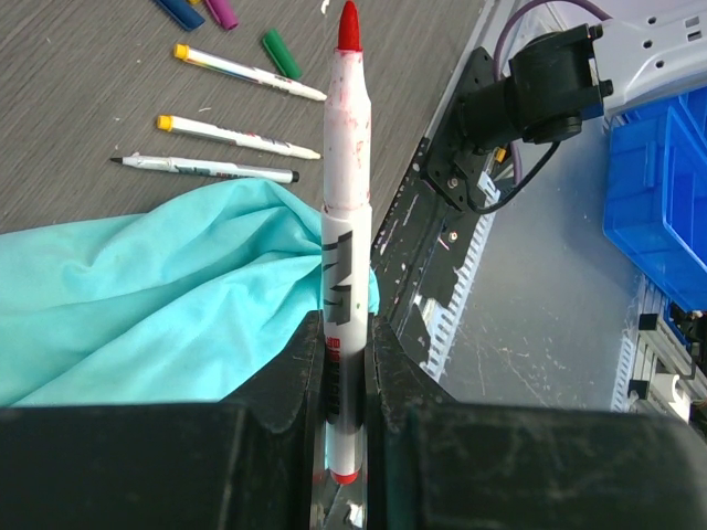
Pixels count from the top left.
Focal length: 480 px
> How far does the crumpled teal cloth seen at (x=78, y=298) lie from the point of view of this shot? Report lengths in m.
0.260 m
> Which is farther away in this picture, the surface at (x=326, y=338) or the surface at (x=298, y=319)?
the surface at (x=298, y=319)
> I'd like to know the distance between the crumpled teal cloth seen at (x=78, y=298) and the surface at (x=298, y=319). Report lengths in m.
0.134 m
> Give me the depth of the surface at (x=242, y=84). Report lengths in m.
0.360 m
> What depth does the camera see the surface at (x=198, y=289) at? Report lengths in m.
0.288 m
> Compared to the surface at (x=180, y=53), how much farther from the lens is the surface at (x=609, y=190)? Report lengths in m.
0.394 m
